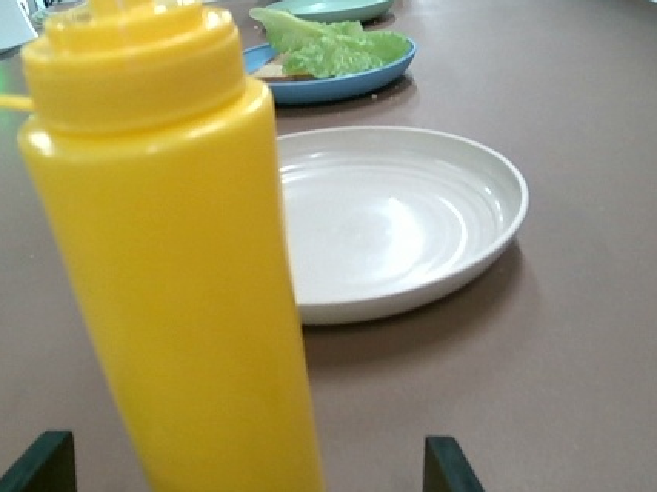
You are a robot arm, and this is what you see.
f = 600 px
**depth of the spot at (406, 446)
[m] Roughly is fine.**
0.21 meters.

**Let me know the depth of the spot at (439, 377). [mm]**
Somewhere near 232 millimeters.

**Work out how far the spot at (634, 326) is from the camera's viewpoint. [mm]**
Estimated at 248 millimeters.

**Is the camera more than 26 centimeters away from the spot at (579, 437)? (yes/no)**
No

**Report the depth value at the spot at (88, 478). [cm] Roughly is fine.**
I'd say 20 centimeters.

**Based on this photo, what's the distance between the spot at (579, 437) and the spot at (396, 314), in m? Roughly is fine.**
Approximately 0.09 meters.

